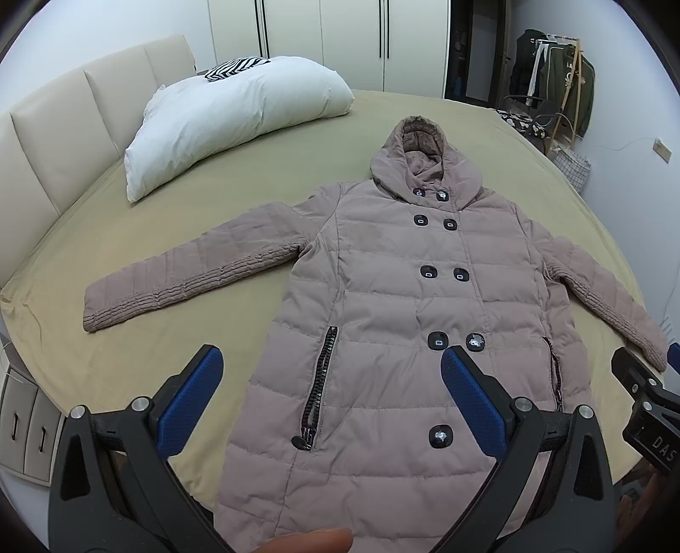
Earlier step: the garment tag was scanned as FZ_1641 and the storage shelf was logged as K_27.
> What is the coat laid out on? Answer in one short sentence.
The coat is laid out on a bed.
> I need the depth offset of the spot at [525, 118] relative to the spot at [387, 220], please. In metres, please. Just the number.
0.887
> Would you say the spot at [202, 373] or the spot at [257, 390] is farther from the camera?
spot at [257, 390]
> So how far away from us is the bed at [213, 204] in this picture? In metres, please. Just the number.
0.534
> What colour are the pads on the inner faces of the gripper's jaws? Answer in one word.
Blue
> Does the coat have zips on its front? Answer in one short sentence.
Yes, the coat has zips on its front.
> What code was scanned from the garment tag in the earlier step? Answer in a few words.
The code was FZ_1641.
